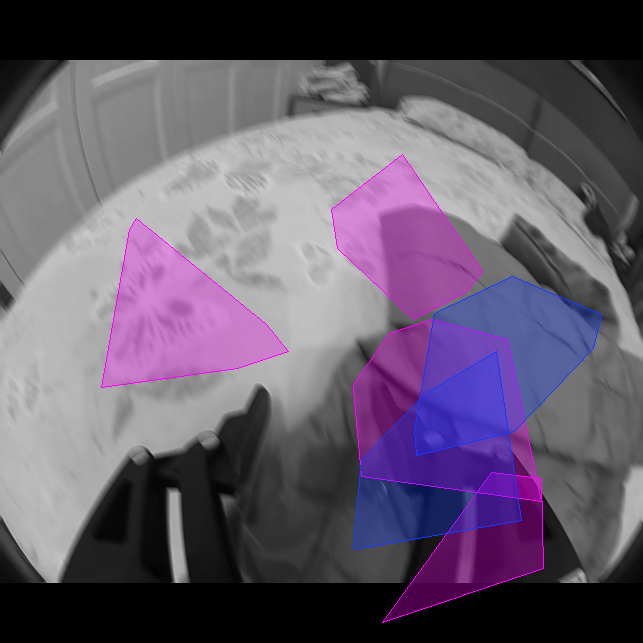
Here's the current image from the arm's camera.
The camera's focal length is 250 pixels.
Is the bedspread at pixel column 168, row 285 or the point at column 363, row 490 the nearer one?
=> point at column 363, row 490
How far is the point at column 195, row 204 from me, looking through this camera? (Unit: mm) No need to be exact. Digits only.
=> 205
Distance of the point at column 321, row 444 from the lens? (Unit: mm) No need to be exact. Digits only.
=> 105
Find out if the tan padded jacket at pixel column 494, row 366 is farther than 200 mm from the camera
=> No
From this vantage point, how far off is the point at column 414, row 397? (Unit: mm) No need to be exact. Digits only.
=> 119
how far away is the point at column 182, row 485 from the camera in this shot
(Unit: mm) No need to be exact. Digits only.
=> 51
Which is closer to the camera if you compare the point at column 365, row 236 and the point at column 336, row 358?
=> point at column 336, row 358
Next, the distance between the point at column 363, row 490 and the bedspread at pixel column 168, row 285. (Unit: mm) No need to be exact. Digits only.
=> 176
